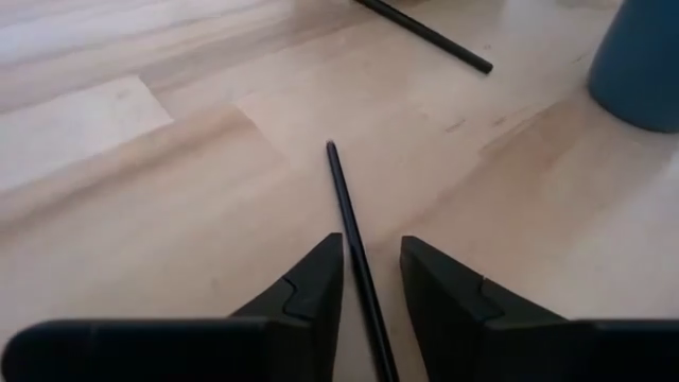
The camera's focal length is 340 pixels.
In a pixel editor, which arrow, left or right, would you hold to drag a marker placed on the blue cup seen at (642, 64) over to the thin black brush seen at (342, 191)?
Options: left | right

left

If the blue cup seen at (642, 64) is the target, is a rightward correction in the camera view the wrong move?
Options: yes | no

no

